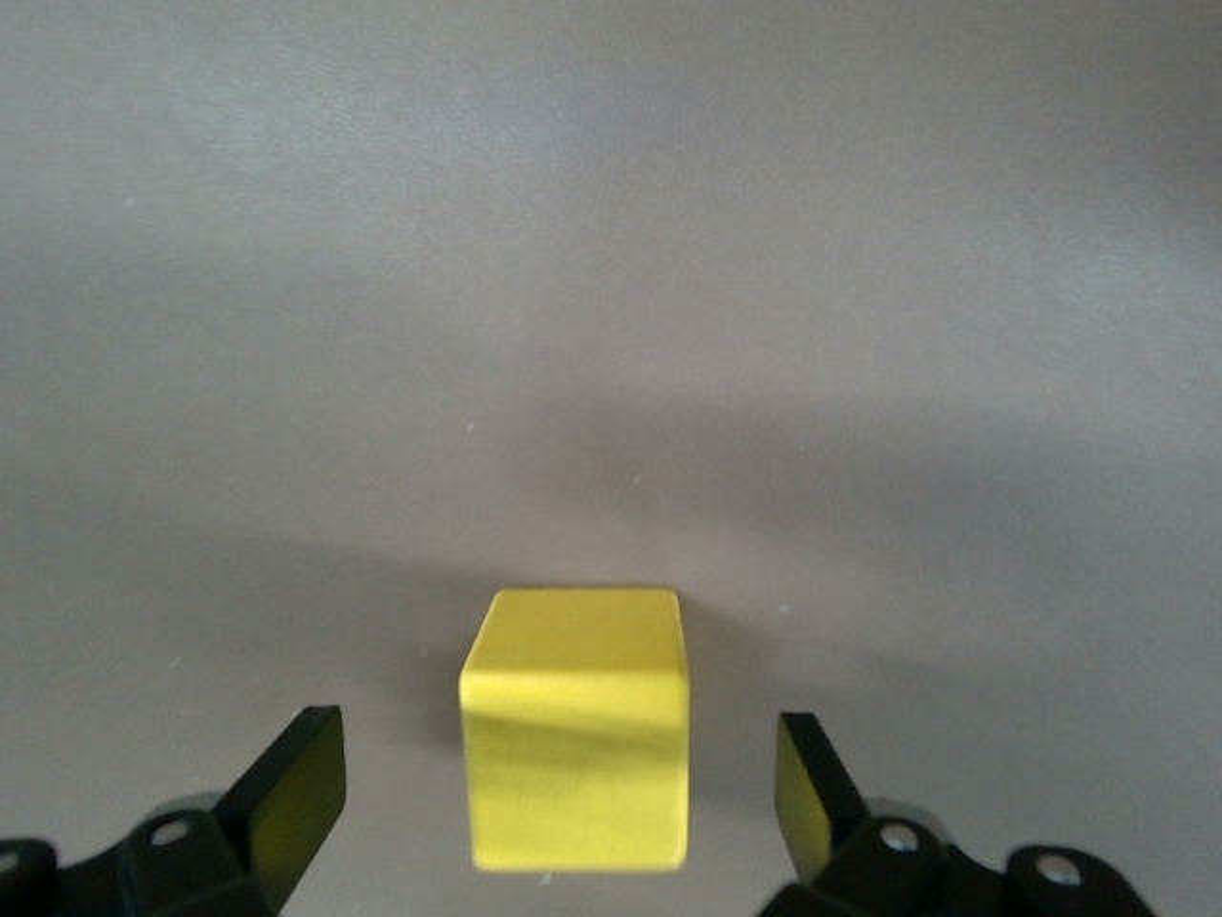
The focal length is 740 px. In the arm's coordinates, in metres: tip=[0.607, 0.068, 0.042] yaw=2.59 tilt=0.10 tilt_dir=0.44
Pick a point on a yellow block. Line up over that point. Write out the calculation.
Yellow block: at (575, 725)
Spot straight below the gripper: (567, 730)
Error right in the picture ~ 0.002 m
Error up in the picture ~ 0.004 m
Picture right, in the arm's axes = (cos(yaw), sin(yaw)) = (cos(2.59), sin(2.59)) = (-0.852, 0.524)
Picture up, in the arm's axes = (-sin(yaw), cos(yaw)) = (-0.524, -0.852)
Move = error right * picture right + error up * picture up = 0.002 * (-0.852, 0.524) + 0.004 * (-0.524, -0.852) = (-0.004, -0.002) m
New position = tip + move = (0.607, 0.068) + (-0.004, -0.002) = (0.603, 0.066) m
Distance to move = sqrt((-0.004)**2 + (-0.002)**2) = 0.004 m
Lined up before the move (within 0.02 m)? 0.004 < 0.02, so yes
